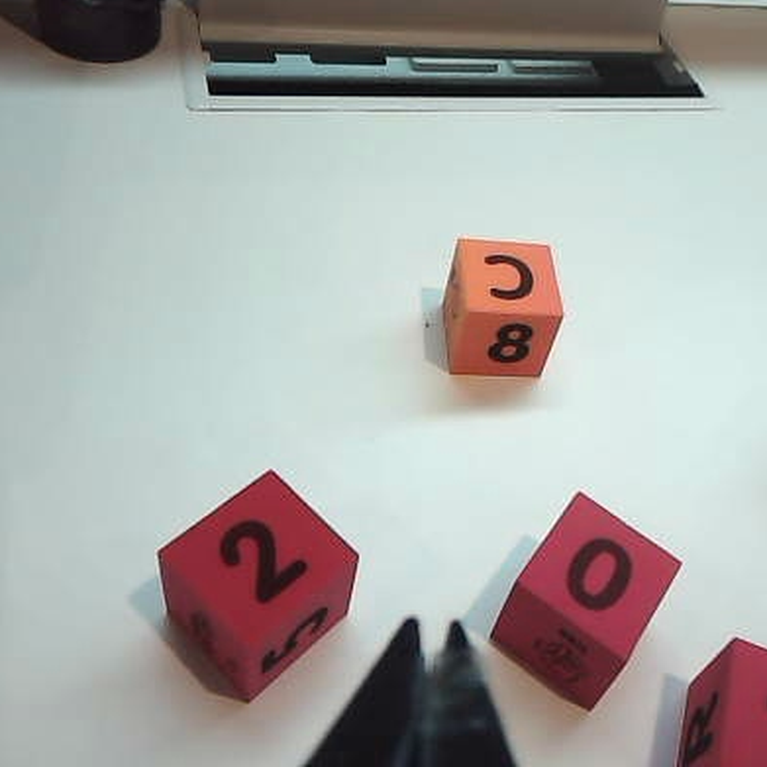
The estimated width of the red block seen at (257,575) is 6 cm.
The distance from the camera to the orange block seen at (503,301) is 44 cm.
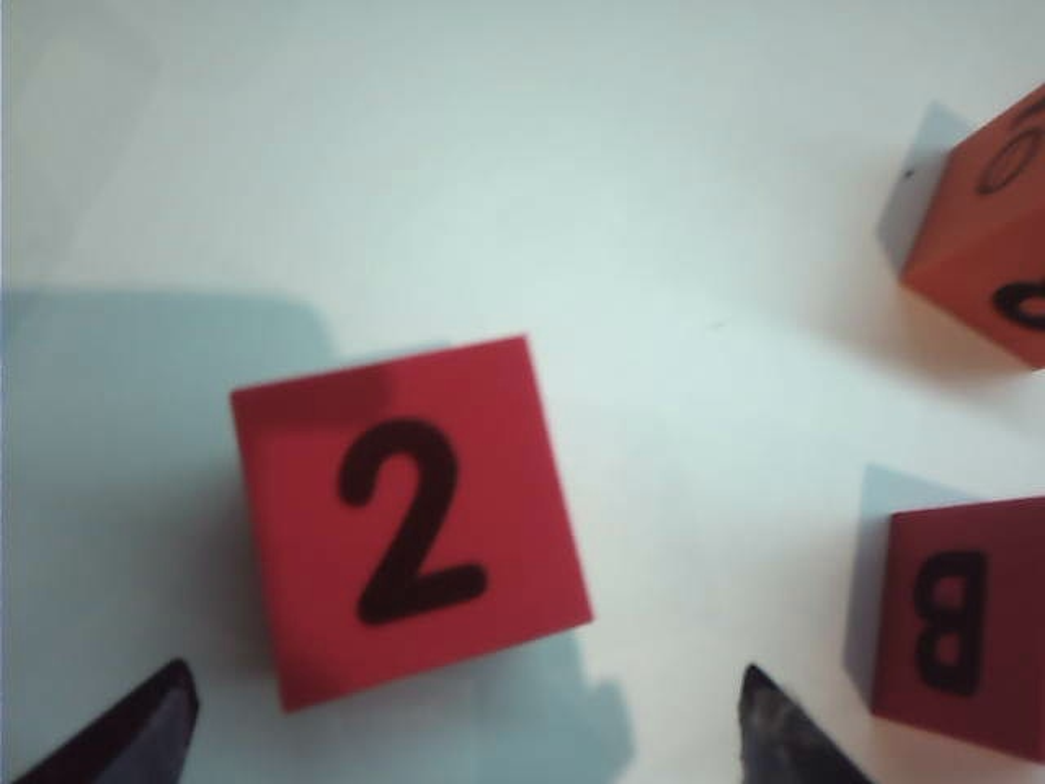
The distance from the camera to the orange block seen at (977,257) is 19 cm.
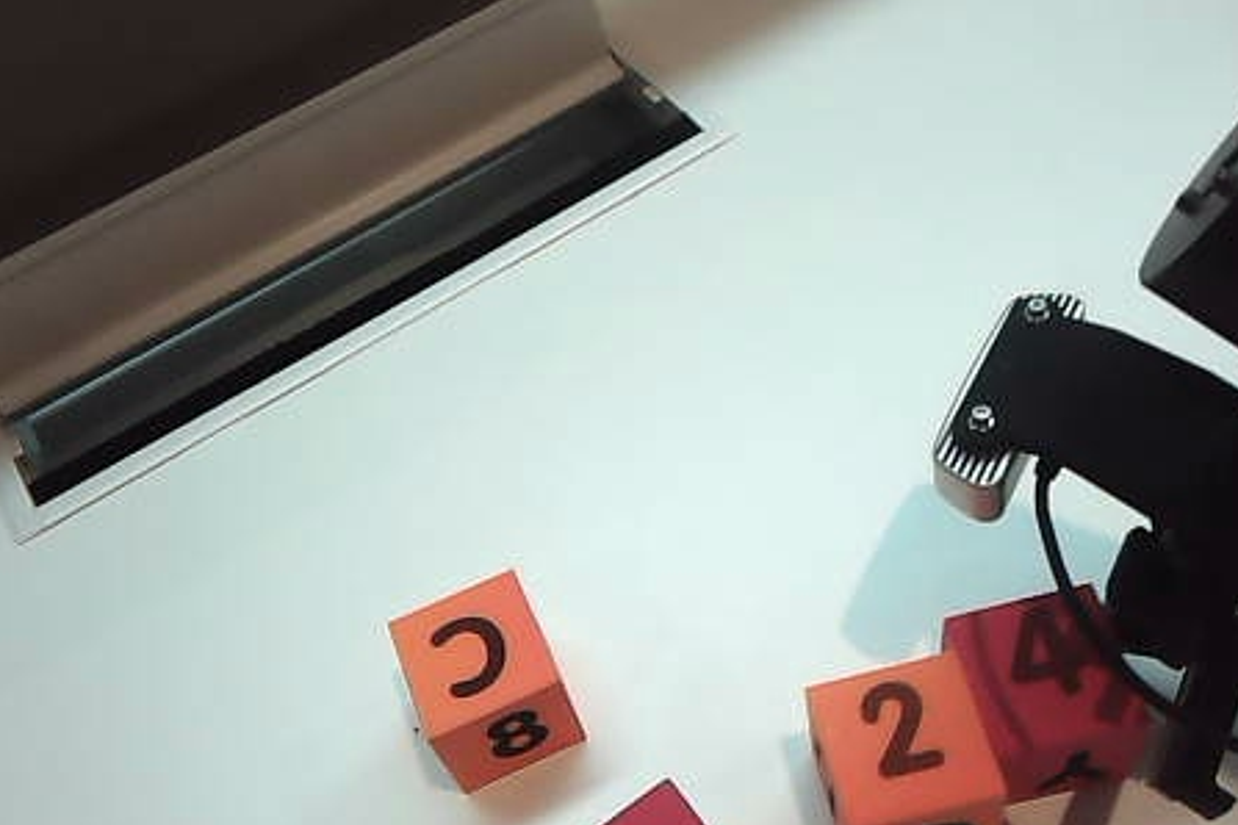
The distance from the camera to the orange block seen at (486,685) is 44 cm.
